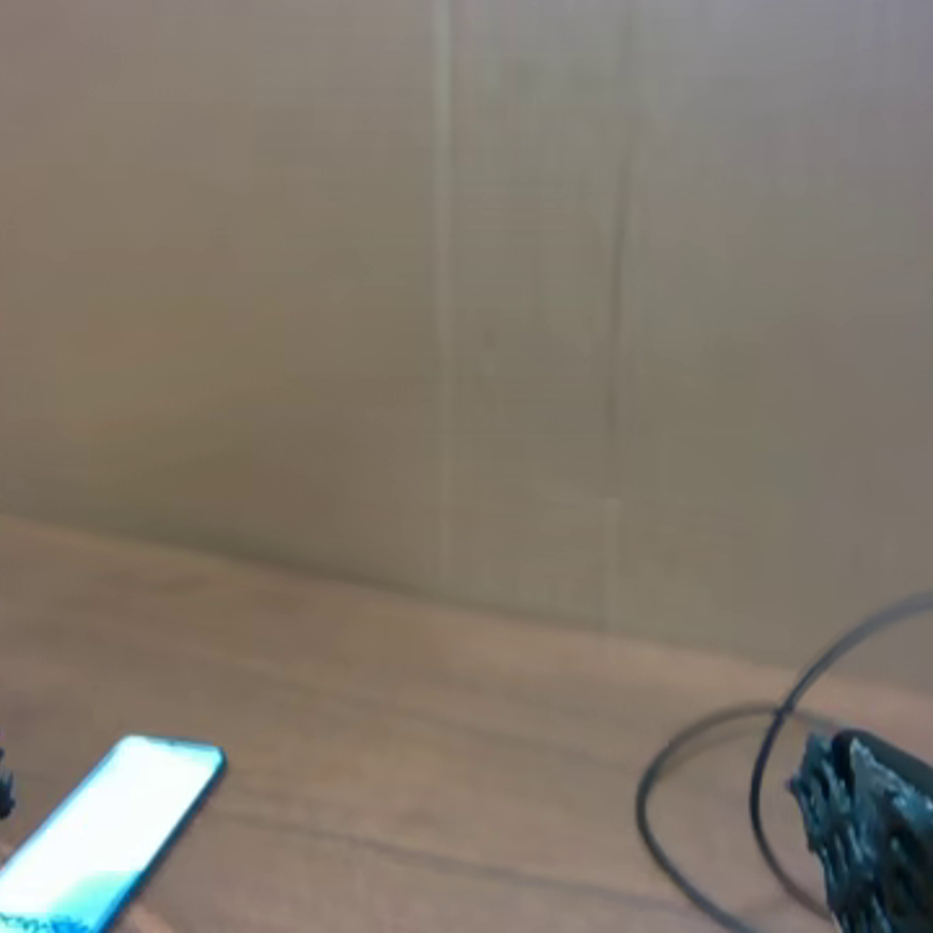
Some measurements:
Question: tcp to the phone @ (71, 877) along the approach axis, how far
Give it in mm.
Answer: 236 mm

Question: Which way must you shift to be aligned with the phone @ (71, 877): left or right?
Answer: left

